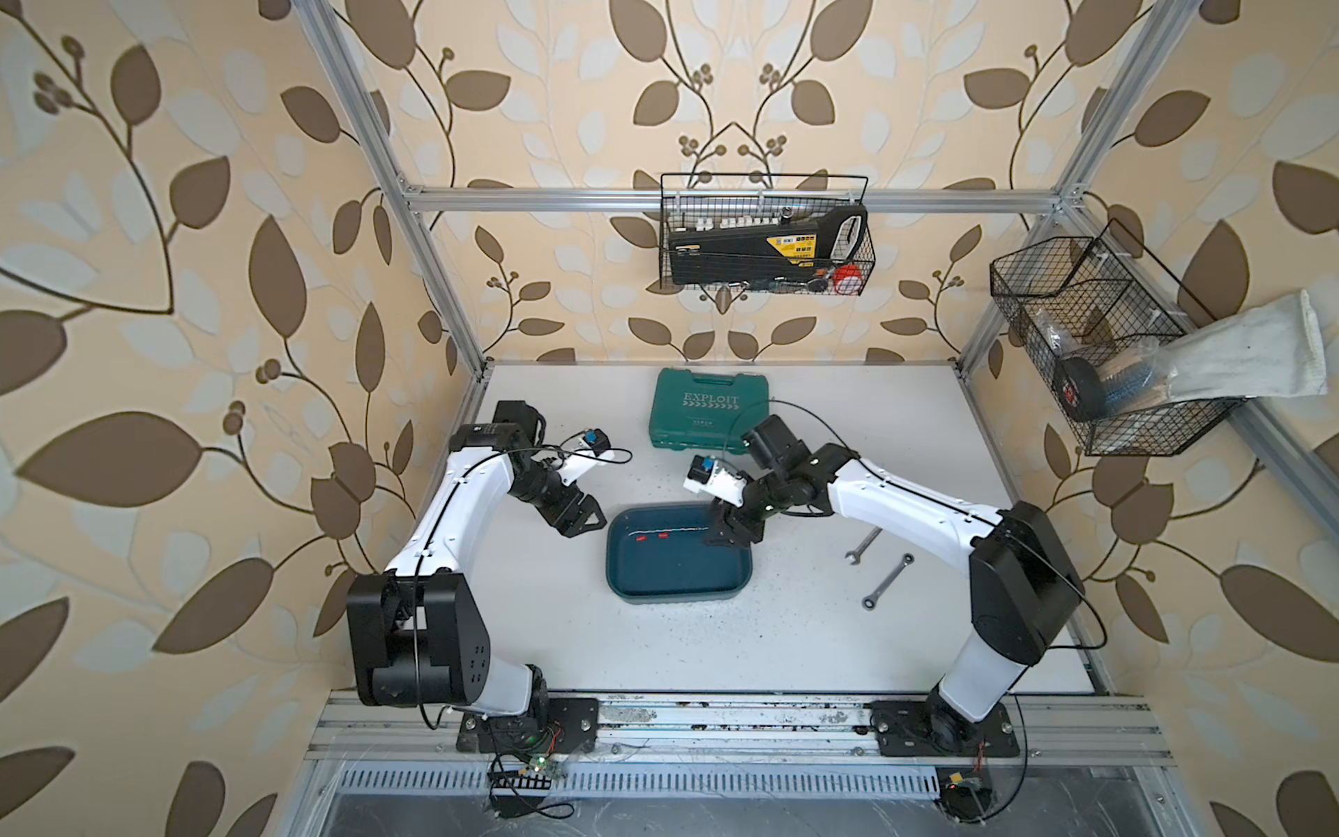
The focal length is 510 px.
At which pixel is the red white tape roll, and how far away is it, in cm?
(848, 277), 87.5 cm
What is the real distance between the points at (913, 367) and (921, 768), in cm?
82.8
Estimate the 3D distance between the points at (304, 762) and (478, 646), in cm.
52.5
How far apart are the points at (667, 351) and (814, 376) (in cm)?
35.5
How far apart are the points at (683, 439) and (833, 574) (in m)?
0.381
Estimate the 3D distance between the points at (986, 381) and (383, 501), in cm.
129.4
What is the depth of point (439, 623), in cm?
42.4
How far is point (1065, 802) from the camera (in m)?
0.700
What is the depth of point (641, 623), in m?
0.857
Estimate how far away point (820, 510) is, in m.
0.644
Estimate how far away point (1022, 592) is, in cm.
46.0
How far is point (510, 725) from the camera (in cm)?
69.4
